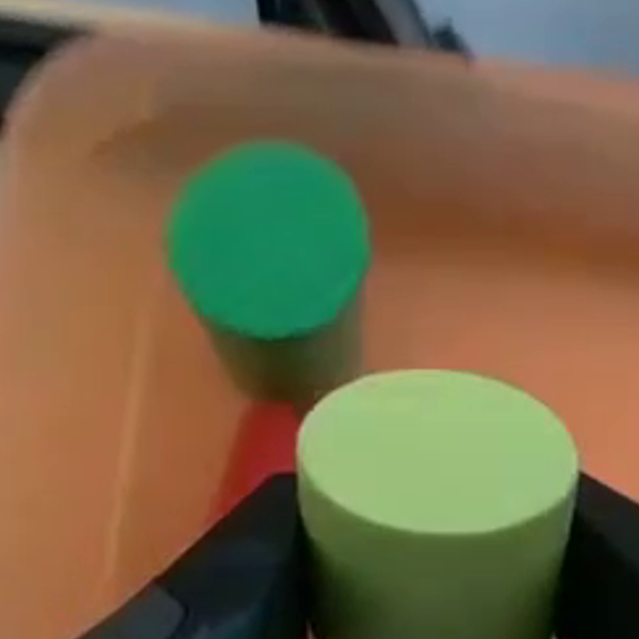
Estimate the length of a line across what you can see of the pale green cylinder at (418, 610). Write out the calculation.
Actual size ≈ 2.5 cm
Edges: (318, 610), (553, 610)
Size in pixels = 553 − 318 = 235 px
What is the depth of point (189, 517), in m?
0.166
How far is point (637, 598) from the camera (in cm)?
7.5
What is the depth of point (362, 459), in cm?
8.7
